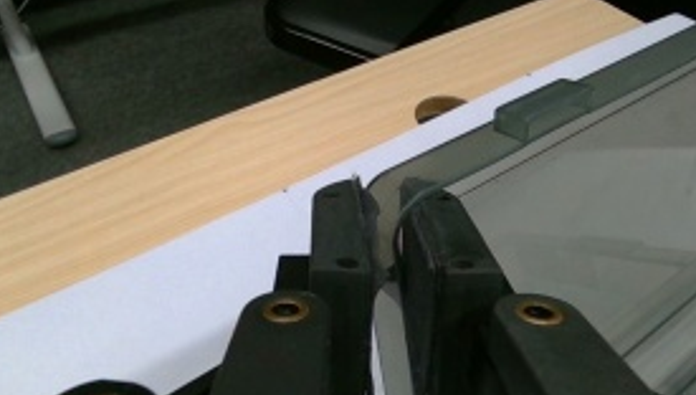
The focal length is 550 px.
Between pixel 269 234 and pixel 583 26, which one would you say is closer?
pixel 269 234

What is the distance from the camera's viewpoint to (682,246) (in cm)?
19.4

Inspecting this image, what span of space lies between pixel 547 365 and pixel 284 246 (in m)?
0.23

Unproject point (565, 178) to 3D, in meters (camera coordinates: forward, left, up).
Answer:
(0.140, -0.055, 0.005)

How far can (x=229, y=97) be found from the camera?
4.568ft

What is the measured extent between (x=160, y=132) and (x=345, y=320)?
1289 mm

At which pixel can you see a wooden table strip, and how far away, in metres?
(125,198), 0.325 metres

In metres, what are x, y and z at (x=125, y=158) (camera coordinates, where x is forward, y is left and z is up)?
(0.348, 0.141, 0.025)

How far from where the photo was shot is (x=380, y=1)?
2.938ft

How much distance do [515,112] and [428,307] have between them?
0.05 meters

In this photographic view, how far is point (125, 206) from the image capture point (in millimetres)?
321

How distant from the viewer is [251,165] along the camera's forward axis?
35.1 cm

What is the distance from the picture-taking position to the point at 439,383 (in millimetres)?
84

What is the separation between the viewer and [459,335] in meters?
0.08

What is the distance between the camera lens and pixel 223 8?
65.84 inches

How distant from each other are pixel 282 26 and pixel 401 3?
194 millimetres

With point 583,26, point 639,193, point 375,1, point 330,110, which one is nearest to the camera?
point 639,193

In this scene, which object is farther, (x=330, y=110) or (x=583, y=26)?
(x=583, y=26)
